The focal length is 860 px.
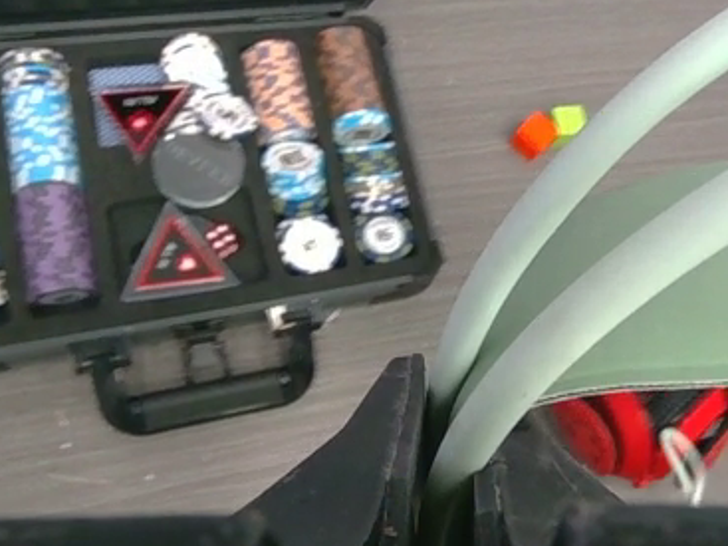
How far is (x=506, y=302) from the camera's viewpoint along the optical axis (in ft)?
0.35

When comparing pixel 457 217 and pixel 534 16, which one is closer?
pixel 457 217

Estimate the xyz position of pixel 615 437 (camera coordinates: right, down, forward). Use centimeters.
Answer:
(16.8, 11.0, 55.6)

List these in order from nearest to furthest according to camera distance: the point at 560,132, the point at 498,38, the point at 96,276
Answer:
1. the point at 96,276
2. the point at 560,132
3. the point at 498,38

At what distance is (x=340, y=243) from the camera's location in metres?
0.59

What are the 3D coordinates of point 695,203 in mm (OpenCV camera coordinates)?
(32, -7, 79)

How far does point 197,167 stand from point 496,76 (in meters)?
0.27

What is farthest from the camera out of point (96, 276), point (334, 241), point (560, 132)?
point (560, 132)

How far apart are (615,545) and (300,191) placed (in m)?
0.56

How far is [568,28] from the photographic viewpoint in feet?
2.42

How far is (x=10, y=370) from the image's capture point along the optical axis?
0.58 meters

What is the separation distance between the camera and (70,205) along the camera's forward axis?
1.803ft

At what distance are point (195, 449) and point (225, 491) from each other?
0.03m

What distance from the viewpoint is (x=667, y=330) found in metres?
0.10

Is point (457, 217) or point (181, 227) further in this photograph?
point (457, 217)

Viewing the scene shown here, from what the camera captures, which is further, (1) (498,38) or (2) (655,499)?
(1) (498,38)

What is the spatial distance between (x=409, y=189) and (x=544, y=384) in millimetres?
521

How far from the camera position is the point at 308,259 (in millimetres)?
580

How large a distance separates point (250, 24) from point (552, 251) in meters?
0.56

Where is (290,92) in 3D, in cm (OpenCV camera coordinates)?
(-4.9, -12.4, 60.0)

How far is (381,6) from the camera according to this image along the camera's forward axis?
2.337ft

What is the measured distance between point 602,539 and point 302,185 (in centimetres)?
56.5

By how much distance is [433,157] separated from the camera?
0.68m
